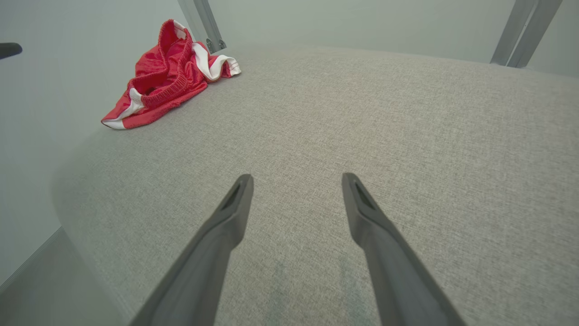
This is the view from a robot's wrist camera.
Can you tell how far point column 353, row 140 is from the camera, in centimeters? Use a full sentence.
Seen from the camera, point column 353, row 140 lies at a depth of 23.0 cm.
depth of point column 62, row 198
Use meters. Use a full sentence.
The estimated depth of point column 62, row 198 from the camera is 0.305 m.
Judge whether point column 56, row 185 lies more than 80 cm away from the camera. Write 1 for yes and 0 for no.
0
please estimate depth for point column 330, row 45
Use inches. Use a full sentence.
Relative to the camera, point column 330, row 45 sits at a depth of 28.2 in.
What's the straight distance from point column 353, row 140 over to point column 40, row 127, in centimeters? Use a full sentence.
The direct distance between point column 353, row 140 and point column 40, row 127 works out to 78.6 cm.
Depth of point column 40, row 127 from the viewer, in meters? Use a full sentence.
From the lens, point column 40, row 127 is about 0.550 m away.
